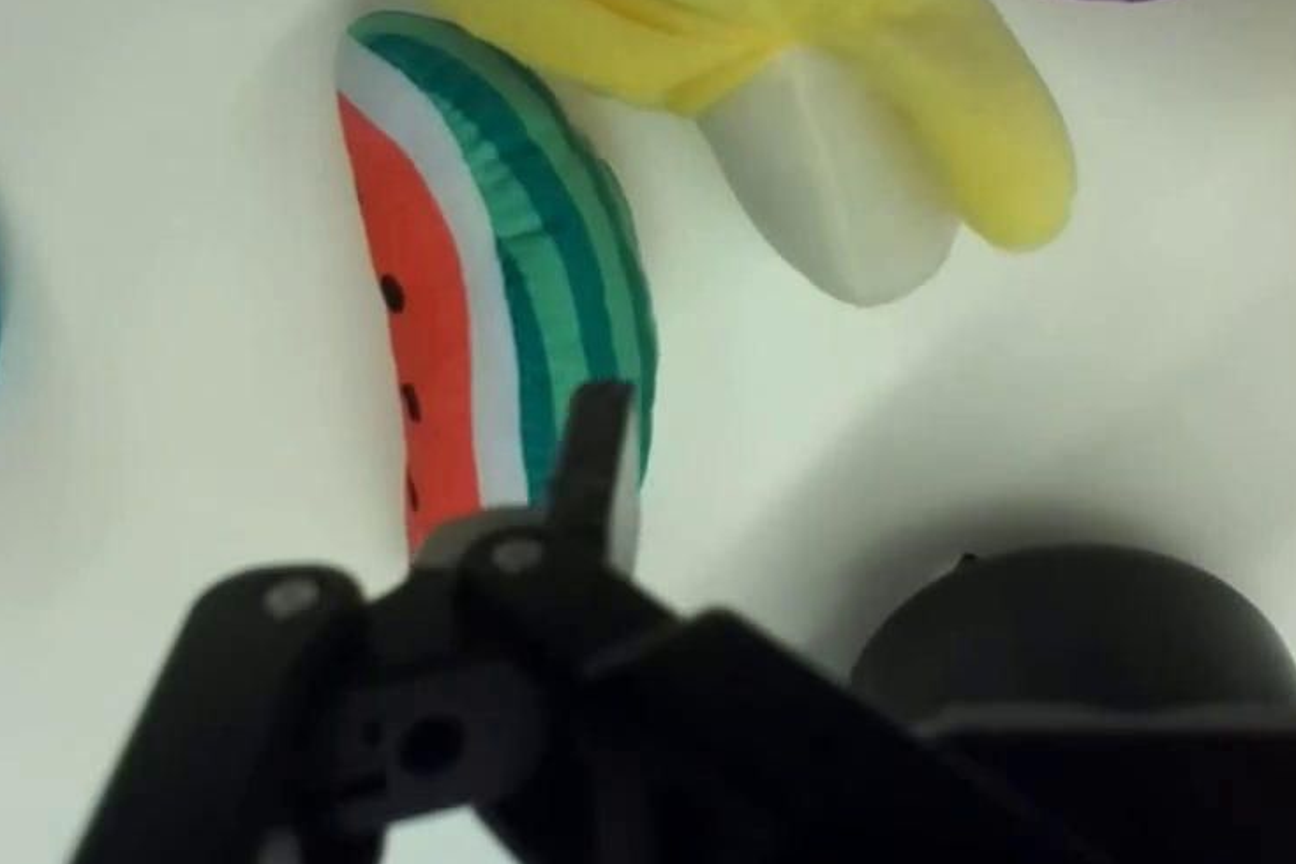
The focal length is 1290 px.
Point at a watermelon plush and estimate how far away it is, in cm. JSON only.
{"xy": [492, 207], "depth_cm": 23.9}
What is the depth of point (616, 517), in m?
0.131
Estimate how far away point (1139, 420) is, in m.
0.309
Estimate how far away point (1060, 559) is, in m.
0.301
